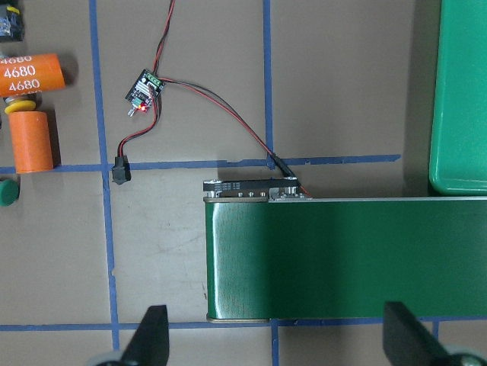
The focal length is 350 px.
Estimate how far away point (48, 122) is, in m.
0.506
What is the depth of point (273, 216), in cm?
43.6
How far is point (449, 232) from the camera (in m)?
0.440
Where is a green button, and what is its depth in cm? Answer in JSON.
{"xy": [9, 187], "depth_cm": 49.7}
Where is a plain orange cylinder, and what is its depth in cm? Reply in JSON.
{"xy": [29, 127], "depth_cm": 47.1}
